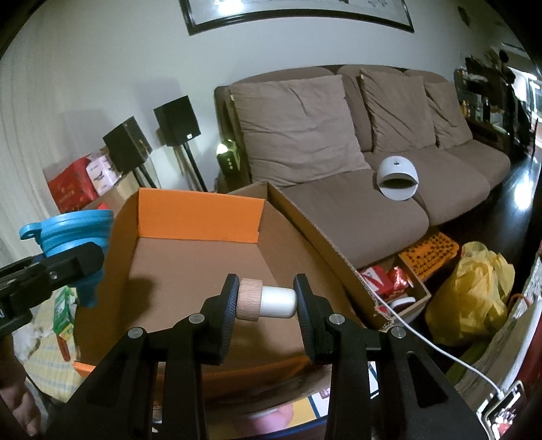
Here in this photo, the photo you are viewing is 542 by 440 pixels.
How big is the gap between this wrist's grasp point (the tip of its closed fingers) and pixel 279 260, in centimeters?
21.4

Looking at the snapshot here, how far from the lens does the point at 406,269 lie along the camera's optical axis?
65.0 centimetres

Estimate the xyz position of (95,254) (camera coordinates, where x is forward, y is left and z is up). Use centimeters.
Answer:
(9.6, 10.4, -1.8)

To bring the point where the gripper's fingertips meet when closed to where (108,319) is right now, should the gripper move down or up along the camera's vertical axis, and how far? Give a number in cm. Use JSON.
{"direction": "down", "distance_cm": 5.8}

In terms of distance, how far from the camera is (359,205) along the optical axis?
25.90 inches

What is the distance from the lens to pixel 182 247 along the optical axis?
13.59 inches

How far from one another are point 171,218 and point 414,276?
2.577 ft

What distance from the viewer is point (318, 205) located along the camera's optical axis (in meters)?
0.70

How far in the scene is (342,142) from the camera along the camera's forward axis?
84.1cm

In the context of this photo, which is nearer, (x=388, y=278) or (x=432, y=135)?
(x=388, y=278)

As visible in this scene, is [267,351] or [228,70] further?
[228,70]

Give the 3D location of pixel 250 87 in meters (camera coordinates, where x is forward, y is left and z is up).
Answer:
(0.788, 0.066, 0.613)

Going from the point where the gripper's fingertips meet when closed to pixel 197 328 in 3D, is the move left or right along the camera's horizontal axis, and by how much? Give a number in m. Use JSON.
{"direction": "left", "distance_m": 0.028}

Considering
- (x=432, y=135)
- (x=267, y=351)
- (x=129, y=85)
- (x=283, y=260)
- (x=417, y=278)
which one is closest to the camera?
(x=267, y=351)

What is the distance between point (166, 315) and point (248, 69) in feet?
3.89

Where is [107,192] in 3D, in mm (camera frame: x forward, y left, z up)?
(710, 688, 141)

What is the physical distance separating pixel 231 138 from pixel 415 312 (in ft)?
3.82

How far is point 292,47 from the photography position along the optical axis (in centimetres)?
86.4

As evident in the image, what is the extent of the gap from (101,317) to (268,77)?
108.1cm

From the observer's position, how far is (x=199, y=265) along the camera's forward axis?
31.8 centimetres

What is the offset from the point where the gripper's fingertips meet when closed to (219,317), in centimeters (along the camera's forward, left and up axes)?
(-4.7, 2.1, -0.3)

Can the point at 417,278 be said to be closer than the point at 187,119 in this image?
Yes

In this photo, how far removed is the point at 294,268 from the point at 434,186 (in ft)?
2.49

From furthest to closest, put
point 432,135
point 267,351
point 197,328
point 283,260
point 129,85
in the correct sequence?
point 432,135 > point 129,85 > point 283,260 > point 267,351 > point 197,328

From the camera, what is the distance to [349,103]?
0.87 metres

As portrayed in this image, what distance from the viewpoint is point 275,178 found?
2.715ft

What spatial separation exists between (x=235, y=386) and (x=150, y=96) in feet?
4.15
